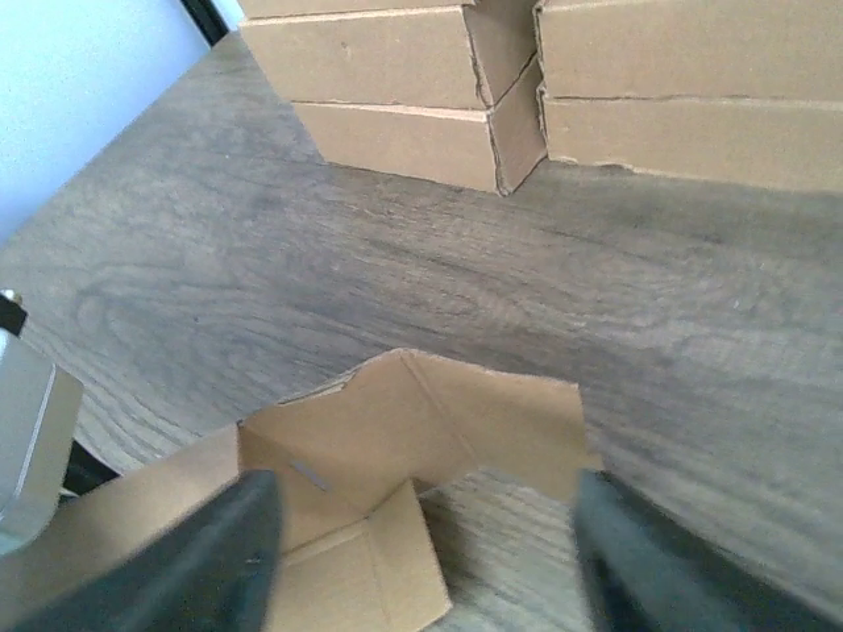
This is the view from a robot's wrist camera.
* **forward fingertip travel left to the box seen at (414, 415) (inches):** 4
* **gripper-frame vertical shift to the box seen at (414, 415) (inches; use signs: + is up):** -2
